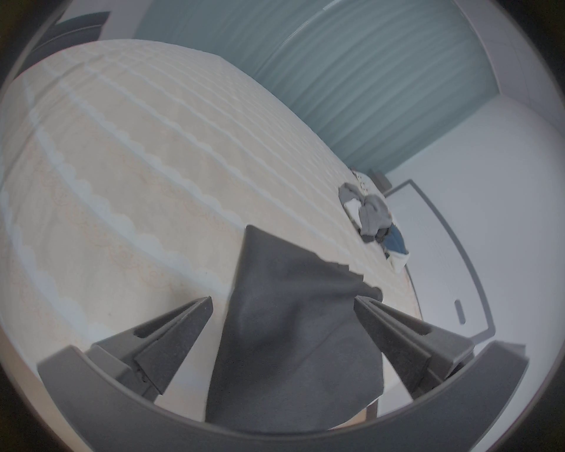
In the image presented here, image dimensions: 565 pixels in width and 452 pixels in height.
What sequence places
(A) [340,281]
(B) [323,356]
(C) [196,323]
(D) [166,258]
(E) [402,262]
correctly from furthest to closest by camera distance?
(E) [402,262] → (A) [340,281] → (B) [323,356] → (D) [166,258] → (C) [196,323]

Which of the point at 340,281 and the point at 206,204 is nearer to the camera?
the point at 206,204

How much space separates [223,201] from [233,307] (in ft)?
0.379

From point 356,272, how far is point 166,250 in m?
0.355

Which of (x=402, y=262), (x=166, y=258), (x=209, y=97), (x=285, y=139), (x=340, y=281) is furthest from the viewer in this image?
(x=402, y=262)

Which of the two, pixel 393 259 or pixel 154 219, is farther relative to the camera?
pixel 393 259

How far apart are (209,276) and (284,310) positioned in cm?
7.9

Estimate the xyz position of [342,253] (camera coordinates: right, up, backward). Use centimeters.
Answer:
(12.9, -5.9, -31.3)

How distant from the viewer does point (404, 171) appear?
1.350 metres

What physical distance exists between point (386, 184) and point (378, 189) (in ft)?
0.385

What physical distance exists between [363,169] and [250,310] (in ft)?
6.178

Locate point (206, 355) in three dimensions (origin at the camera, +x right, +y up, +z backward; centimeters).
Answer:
(-5.6, -9.5, -8.4)

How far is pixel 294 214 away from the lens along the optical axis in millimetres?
259

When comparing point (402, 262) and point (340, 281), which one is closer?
point (340, 281)

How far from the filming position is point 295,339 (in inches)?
5.08

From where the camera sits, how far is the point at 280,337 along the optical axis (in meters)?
0.121

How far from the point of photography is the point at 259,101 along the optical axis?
515mm

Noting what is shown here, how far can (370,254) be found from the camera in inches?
18.21

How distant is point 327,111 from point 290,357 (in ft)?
5.316

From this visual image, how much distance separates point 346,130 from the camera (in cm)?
126.2

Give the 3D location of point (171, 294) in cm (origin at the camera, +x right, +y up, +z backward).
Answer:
(-8.3, -5.1, -9.2)

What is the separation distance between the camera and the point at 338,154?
4.785 ft

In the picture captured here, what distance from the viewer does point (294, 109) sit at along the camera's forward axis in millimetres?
1169
